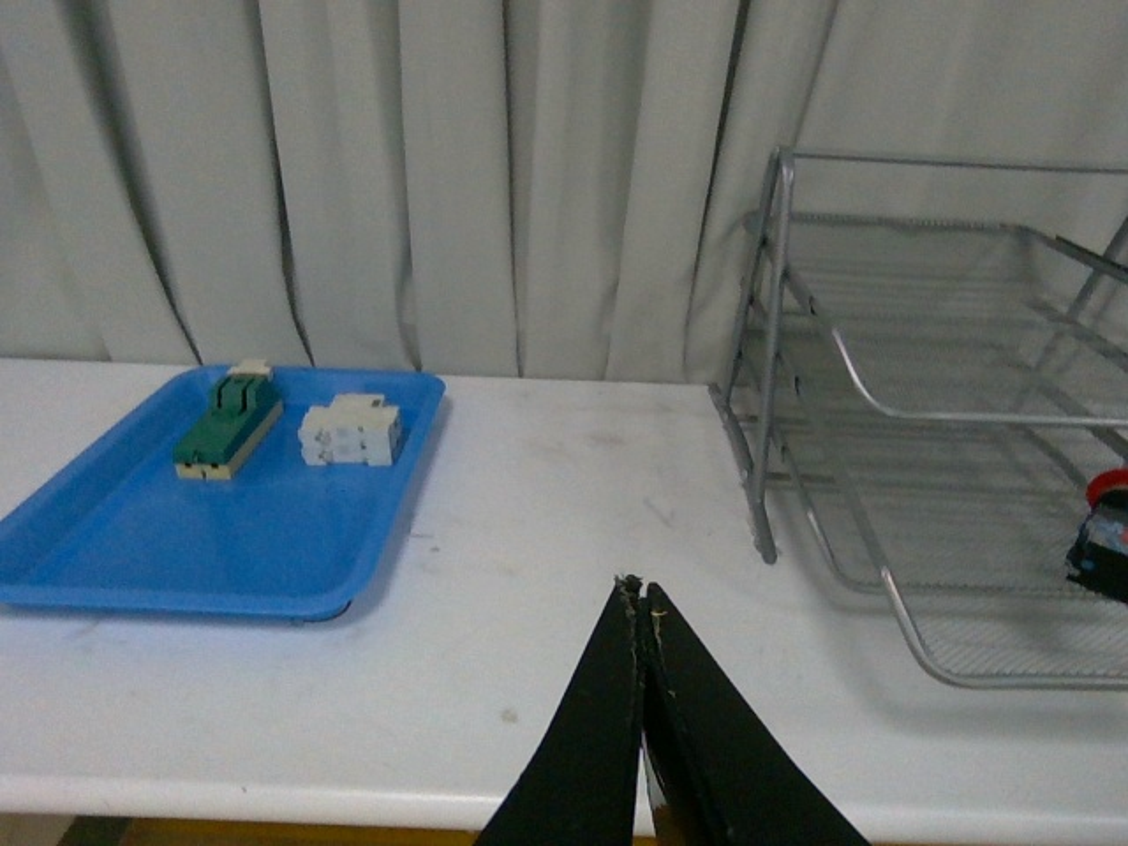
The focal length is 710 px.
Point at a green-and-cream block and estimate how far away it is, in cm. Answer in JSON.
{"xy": [226, 429], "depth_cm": 58.0}
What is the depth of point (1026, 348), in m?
0.62
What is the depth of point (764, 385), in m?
0.52
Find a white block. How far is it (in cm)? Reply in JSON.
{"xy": [349, 432], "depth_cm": 57.9}
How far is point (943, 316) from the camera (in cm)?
67.4
